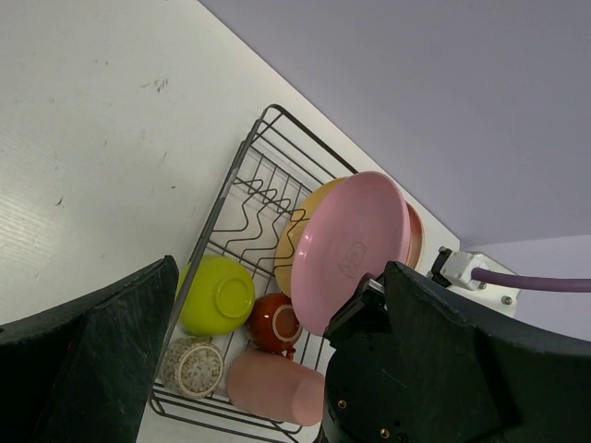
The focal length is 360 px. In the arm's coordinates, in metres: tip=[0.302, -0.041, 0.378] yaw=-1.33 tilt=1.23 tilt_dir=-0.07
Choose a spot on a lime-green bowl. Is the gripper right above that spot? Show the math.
Lime-green bowl: at (220, 299)
Where the gripper would land: (86, 290)
Offset right in the image ≈ 0.130 m
Offset up in the image ≈ -0.007 m
Image right, in the arm's axes = (cos(yaw), sin(yaw)) = (cos(-1.33), sin(-1.33)) = (0.238, -0.971)
Image up, in the arm's axes = (-sin(yaw), cos(yaw)) = (0.971, 0.238)
Move = offset right · image right + offset up · image up = 0.130 · (0.238, -0.971) + (-0.007) · (0.971, 0.238) = (0.024, -0.128) m
Target = tip + move = (0.302, -0.041) + (0.024, -0.128) = (0.326, -0.169) m
Distance to move = √(0.024² + (-0.128)²) = 0.130 m
Lined up (within 0.02 m)? 0.130 ≥ 0.02, so no
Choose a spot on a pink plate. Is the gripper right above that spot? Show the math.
Pink plate: at (357, 231)
Where the gripper would land: (86, 290)
Offset right in the image ≈ 0.244 m
Offset up in the image ≈ 0.077 m
Image right, in the arm's axes = (cos(yaw), sin(yaw)) = (cos(-1.33), sin(-1.33)) = (0.238, -0.971)
Image up, in the arm's axes = (-sin(yaw), cos(yaw)) = (0.971, 0.238)
Move = offset right · image right + offset up · image up = 0.244 · (0.238, -0.971) + 0.077 · (0.971, 0.238) = (0.133, -0.219) m
Target = tip + move = (0.302, -0.041) + (0.133, -0.219) = (0.435, -0.260) m
Distance to move = √(0.133² + (-0.219)²) = 0.256 m
Lined up (within 0.02 m)? 0.256 ≥ 0.02, so no
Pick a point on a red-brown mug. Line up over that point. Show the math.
Red-brown mug: at (273, 325)
Where the gripper would land: (86, 290)
Offset right in the image ≈ 0.213 m
Offset up in the image ≈ -0.039 m
Image right, in the arm's axes = (cos(yaw), sin(yaw)) = (cos(-1.33), sin(-1.33)) = (0.238, -0.971)
Image up, in the arm's axes = (-sin(yaw), cos(yaw)) = (0.971, 0.238)
Move = offset right · image right + offset up · image up = 0.213 · (0.238, -0.971) + (-0.039) · (0.971, 0.238) = (0.013, -0.216) m
Target = tip + move = (0.302, -0.041) + (0.013, -0.216) = (0.315, -0.257) m
Distance to move = √(0.013² + (-0.216)²) = 0.216 m
Lined up before the move (within 0.02 m)? 0.216 ≥ 0.02, so no
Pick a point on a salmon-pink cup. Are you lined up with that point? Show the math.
Salmon-pink cup: at (270, 387)
Where the gripper would land: (86, 290)
Offset right in the image ≈ 0.190 m
Offset up in the image ≈ -0.110 m
Image right, in the arm's axes = (cos(yaw), sin(yaw)) = (cos(-1.33), sin(-1.33)) = (0.238, -0.971)
Image up, in the arm's axes = (-sin(yaw), cos(yaw)) = (0.971, 0.238)
Move = offset right · image right + offset up · image up = 0.190 · (0.238, -0.971) + (-0.110) · (0.971, 0.238) = (-0.062, -0.211) m
Target = tip + move = (0.302, -0.041) + (-0.062, -0.211) = (0.240, -0.252) m
Distance to move = √((-0.062)² + (-0.211)²) = 0.220 m
Lined up (within 0.02 m)? 0.220 ≥ 0.02, so no
